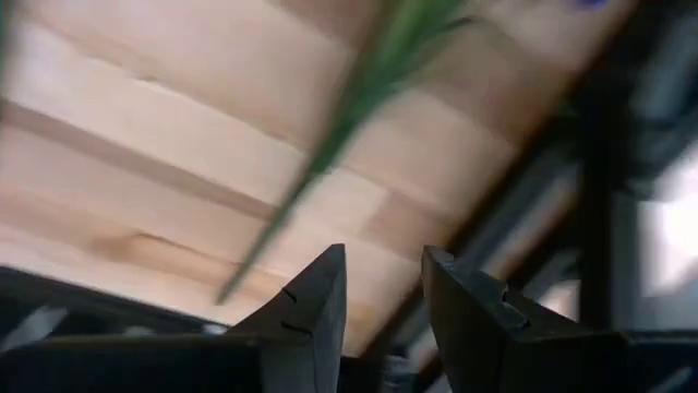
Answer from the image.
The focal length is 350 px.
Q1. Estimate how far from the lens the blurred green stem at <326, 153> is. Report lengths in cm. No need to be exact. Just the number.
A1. 18

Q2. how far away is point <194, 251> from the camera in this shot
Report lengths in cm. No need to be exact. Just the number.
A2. 20

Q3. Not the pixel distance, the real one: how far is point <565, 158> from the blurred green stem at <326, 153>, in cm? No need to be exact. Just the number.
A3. 12

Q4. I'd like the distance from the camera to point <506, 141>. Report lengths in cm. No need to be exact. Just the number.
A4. 19

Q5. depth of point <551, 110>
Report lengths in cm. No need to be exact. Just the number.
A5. 18

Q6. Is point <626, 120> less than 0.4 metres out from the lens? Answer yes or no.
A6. Yes.

